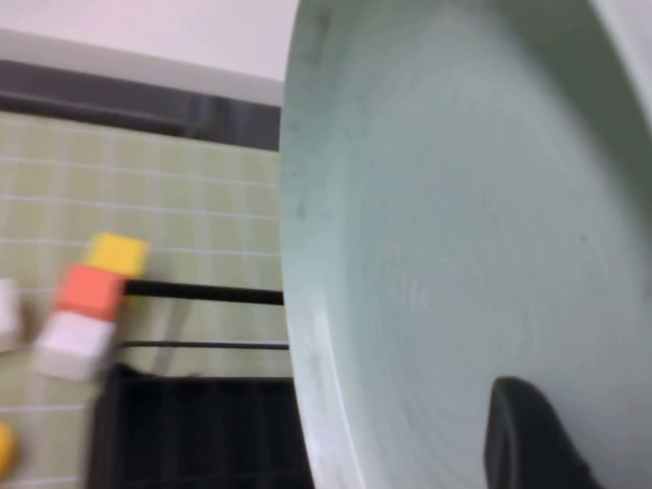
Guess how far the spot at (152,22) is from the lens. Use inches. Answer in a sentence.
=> In camera coordinates, the spot at (152,22) has a depth of 27 inches.
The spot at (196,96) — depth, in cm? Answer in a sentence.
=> The spot at (196,96) lies at roughly 70 centimeters from the camera.
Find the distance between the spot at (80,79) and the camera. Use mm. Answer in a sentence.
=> The spot at (80,79) appears at a camera distance of 652 millimeters.
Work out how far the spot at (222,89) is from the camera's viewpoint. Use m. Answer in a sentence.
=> The camera is separated from the spot at (222,89) by 0.70 meters.
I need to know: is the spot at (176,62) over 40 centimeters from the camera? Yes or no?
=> Yes.
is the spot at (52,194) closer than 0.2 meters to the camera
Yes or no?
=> No.
